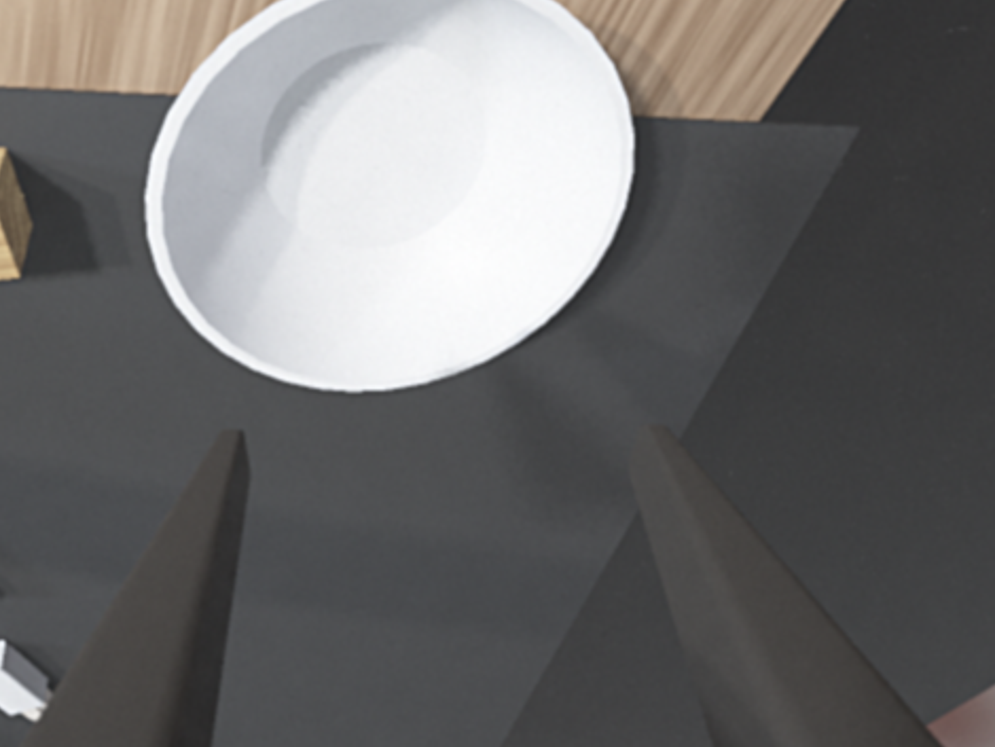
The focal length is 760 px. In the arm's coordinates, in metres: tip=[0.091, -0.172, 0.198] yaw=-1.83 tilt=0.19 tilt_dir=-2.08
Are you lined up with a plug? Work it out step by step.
Plug: at (7, 680)
Going straight down, the gripper lands at: (339, 135)
Error right in the image ≈ -0.153 m
Error up in the image ≈ -0.234 m
Image right, in the arm's axes = (cos(yaw), sin(yaw)) = (cos(-1.83), sin(-1.83)) = (-0.256, -0.967)
Image up, in the arm's axes = (-sin(yaw), cos(yaw)) = (0.967, -0.256)
Move = error right * image right + error up * image up = -0.153 * (-0.256, -0.967) + (-0.234) * (0.967, -0.256) = (-0.187, 0.208) m
Goal = tip + move = (0.091, -0.172) + (-0.187, 0.208) = (-0.096, 0.036) m
Distance to move = sqrt((-0.187)^2 + 0.208^2) = 0.280 m
Lined up (within 0.02 m)? 0.280 >= 0.02, so no
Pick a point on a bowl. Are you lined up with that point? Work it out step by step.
Bowl: at (390, 176)
Going straight down, the gripper lands at: (339, 135)
Error right in the image ≈ 0.014 m
Error up in the image ≈ -0.014 m
Image right, in the arm's axes = (cos(yaw), sin(yaw)) = (cos(-1.83), sin(-1.83)) = (-0.256, -0.967)
Image up, in the arm's axes = (-sin(yaw), cos(yaw)) = (0.967, -0.256)
Move = error right * image right + error up * image up = 0.014 * (-0.256, -0.967) + (-0.014) * (0.967, -0.256) = (-0.017, -0.010) m
Goal = tip + move = (0.091, -0.172) + (-0.017, -0.010) = (0.074, -0.182) m
Distance to move = sqrt((-0.017)^2 + (-0.010)^2) = 0.01972 m
Lined up (within 0.02 m)? 0.01972 < 0.02, so yes
